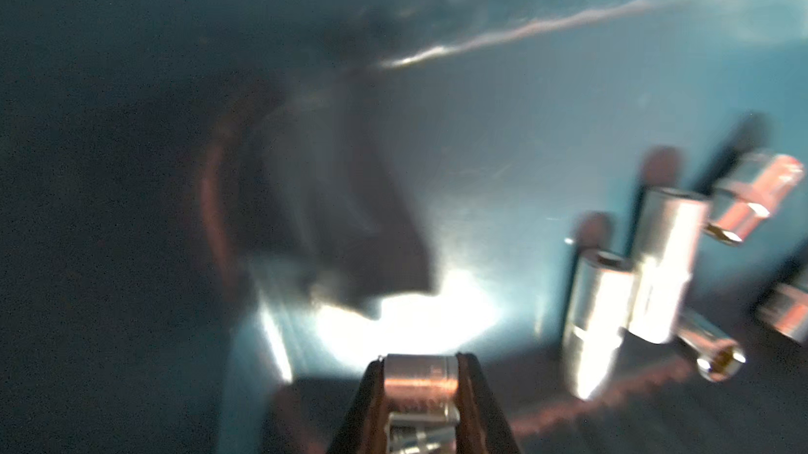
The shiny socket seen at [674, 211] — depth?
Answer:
10.1 centimeters.
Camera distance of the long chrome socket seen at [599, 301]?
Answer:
10.8 centimeters.
